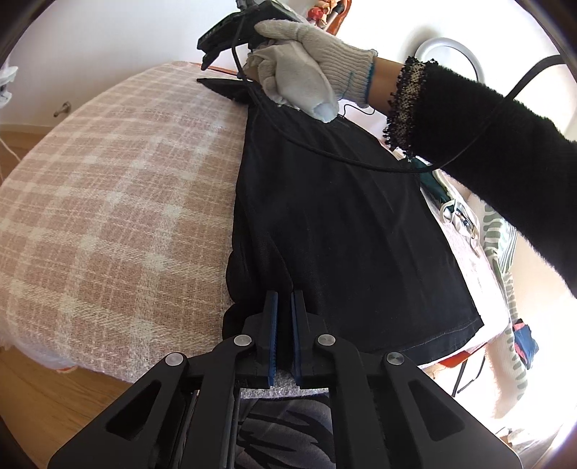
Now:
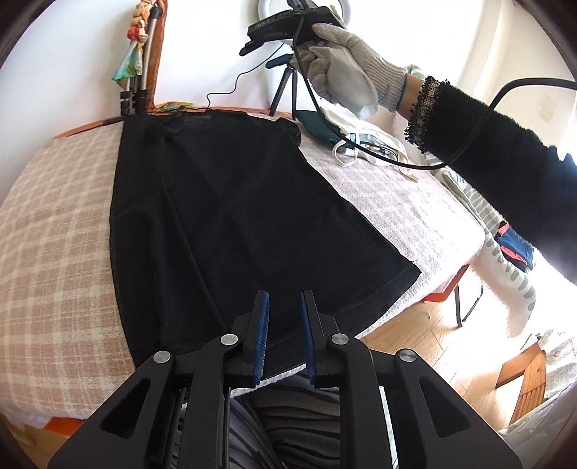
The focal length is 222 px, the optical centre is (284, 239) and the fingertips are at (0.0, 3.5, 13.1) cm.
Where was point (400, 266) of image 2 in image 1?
[473, 316]
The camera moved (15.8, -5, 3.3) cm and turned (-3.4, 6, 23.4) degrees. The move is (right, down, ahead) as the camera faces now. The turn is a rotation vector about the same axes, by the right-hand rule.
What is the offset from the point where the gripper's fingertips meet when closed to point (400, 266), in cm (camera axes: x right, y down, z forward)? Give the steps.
Match in image 1: (473, 316)
Lens distortion: too large to triangulate
Depth by eye ≈ 24.2 cm
Right of the camera ≈ 14.2 cm
Down from the camera ≈ 3.4 cm
Offset = (right, down, depth) - fingertips = (14.2, 3.4, 24.2) - (0.0, 3.5, 13.1) = (14.2, -0.1, 11.1) cm
Would closing now pinch that exact spot? no
